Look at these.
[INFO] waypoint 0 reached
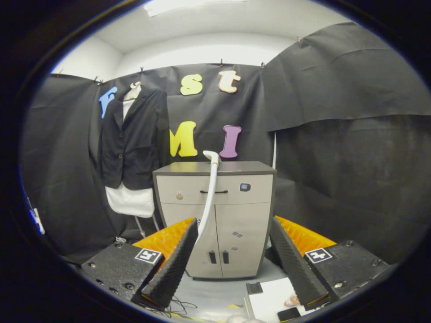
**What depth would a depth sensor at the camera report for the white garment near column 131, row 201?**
66.2 centimeters.

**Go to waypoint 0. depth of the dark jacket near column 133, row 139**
66.7 centimeters.

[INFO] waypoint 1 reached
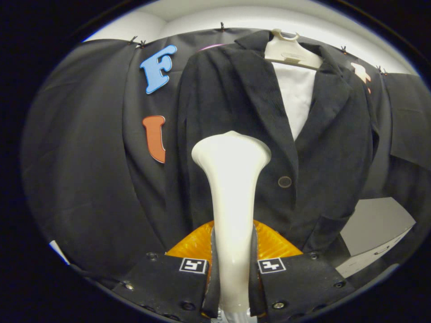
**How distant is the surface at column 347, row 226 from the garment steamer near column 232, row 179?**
43.2 centimeters.

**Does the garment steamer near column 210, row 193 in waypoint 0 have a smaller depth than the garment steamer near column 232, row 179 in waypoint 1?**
No.

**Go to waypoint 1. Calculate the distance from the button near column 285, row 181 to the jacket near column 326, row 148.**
9.4 centimeters.

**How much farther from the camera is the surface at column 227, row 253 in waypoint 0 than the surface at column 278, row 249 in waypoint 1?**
59.5 centimeters.

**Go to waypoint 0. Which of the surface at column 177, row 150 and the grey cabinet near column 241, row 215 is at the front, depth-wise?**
The grey cabinet near column 241, row 215.

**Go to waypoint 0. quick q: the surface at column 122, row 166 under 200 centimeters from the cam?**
Yes.

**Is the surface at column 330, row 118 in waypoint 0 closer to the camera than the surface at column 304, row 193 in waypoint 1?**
No.

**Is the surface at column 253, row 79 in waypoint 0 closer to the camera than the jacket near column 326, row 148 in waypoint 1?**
No.

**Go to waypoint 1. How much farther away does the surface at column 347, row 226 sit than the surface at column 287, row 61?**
7.3 centimeters.

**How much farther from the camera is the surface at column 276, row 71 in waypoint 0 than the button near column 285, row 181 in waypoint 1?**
61.6 centimeters.

